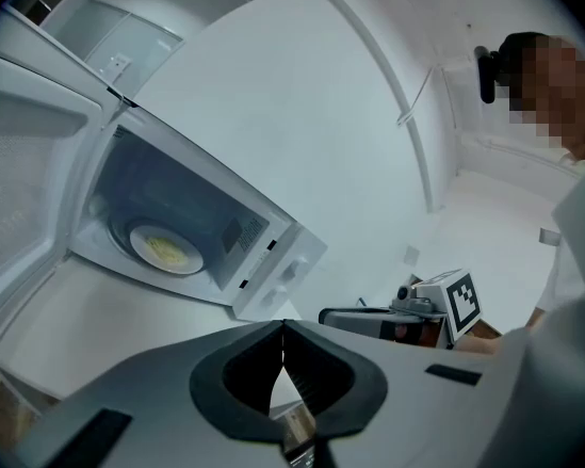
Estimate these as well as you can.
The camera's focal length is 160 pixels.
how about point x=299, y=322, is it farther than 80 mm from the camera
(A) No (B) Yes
(B) Yes
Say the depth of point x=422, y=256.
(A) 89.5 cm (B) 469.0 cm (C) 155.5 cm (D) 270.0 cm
(C) 155.5 cm
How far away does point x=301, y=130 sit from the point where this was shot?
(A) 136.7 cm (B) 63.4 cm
(B) 63.4 cm
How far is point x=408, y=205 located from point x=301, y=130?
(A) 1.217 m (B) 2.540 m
(A) 1.217 m
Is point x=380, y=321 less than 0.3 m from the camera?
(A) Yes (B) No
(A) Yes
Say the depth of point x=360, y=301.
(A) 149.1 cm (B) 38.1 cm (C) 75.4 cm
(A) 149.1 cm
